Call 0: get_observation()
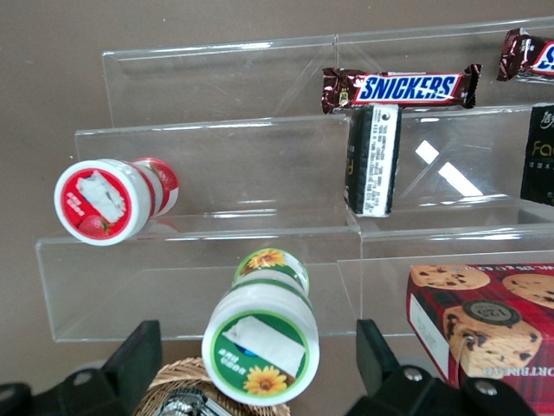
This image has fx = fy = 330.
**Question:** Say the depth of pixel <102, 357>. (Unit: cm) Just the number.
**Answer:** 42

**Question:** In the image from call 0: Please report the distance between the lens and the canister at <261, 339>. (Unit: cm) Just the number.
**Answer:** 15

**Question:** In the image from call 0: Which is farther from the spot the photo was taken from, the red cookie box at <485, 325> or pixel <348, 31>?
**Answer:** pixel <348, 31>

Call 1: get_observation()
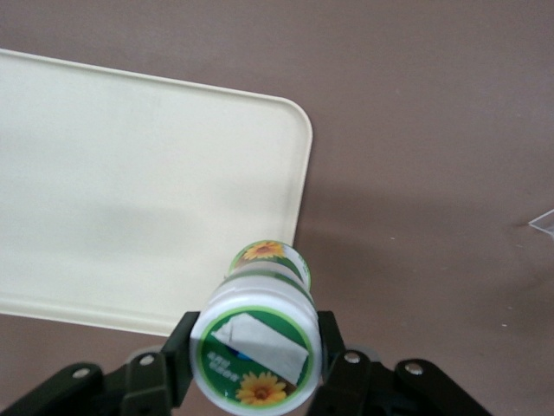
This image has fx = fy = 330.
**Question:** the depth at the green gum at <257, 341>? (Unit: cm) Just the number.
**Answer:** 13

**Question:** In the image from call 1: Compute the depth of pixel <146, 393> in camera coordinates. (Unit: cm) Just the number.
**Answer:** 9

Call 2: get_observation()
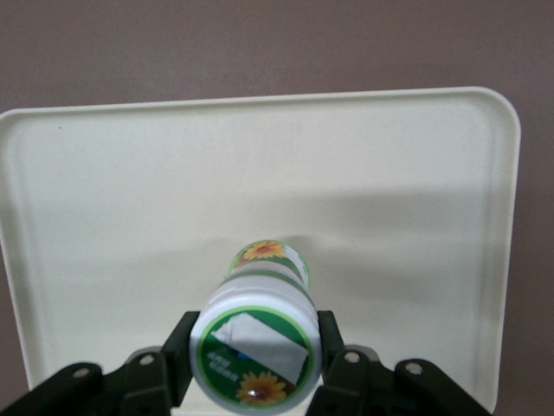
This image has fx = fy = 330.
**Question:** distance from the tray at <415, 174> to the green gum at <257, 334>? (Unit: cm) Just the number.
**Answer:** 17

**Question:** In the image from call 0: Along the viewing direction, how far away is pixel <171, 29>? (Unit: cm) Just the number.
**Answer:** 35

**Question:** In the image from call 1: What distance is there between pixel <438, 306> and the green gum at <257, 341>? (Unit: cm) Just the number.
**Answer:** 32

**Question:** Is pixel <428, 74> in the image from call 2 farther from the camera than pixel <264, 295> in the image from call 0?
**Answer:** yep

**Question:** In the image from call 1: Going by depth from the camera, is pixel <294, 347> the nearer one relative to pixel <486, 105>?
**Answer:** yep

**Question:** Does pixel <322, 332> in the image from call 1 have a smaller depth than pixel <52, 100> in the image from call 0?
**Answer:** yep

